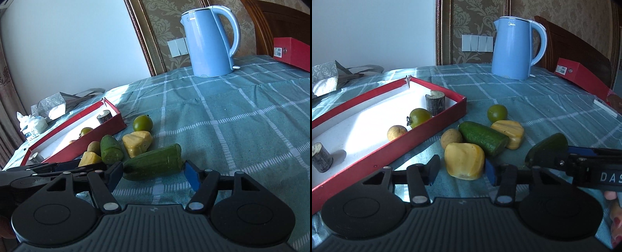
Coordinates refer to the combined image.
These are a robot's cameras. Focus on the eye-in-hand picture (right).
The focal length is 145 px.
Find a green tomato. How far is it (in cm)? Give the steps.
Pixel: (419, 117)
Opposite edges: (406, 123), (427, 110)
Apparent size = sqrt((427 - 406)^2 + (123 - 110)^2) = 25 px
Physical size ≈ 3.5 cm
Distance = focal length * physical size / apparent size = 145 * 3.5 / 25 = 20.3 cm
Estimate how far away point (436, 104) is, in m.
0.235
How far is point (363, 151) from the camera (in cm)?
16.7
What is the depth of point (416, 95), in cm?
31.0
